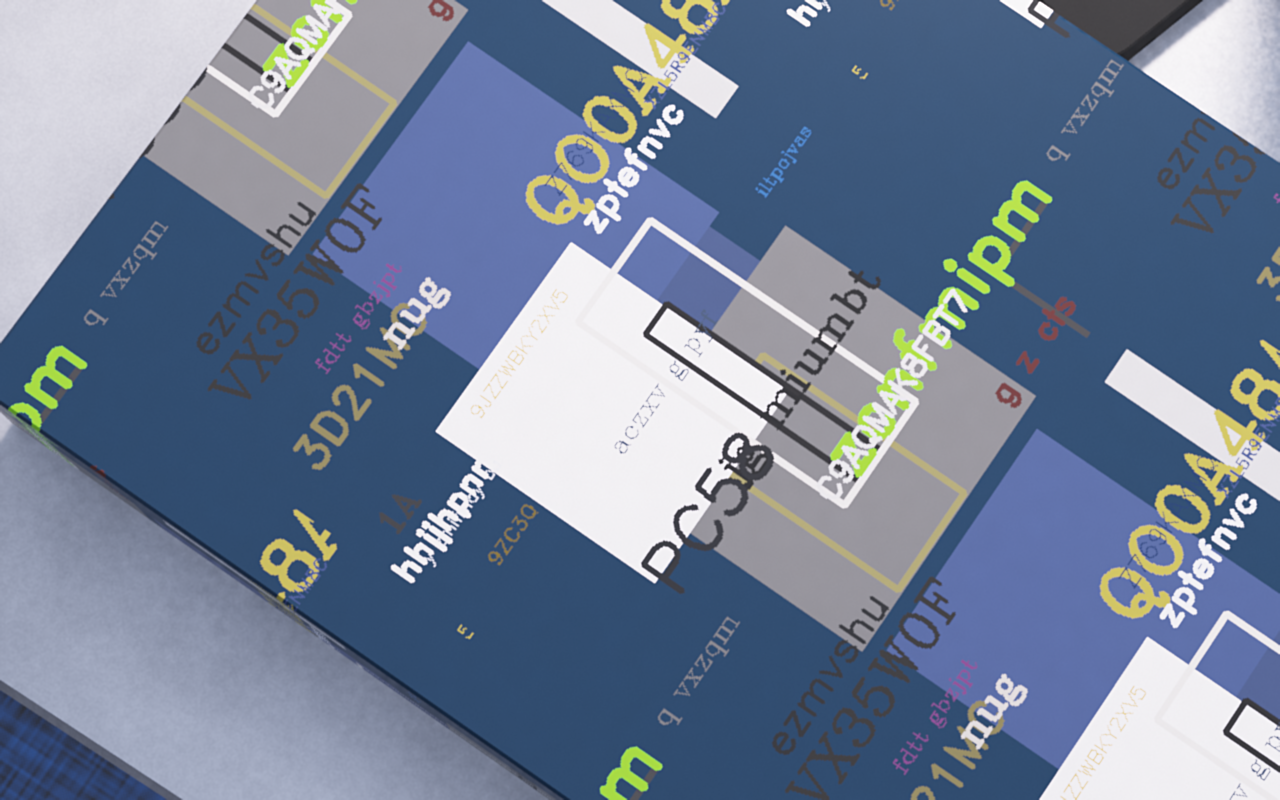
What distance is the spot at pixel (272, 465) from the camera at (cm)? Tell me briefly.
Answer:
About 65.8 cm from the camera.
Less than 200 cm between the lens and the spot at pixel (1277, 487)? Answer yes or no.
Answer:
yes
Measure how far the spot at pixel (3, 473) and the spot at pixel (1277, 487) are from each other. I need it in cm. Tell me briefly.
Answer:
approx 28.8 cm
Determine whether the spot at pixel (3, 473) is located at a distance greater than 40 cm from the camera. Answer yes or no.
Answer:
yes
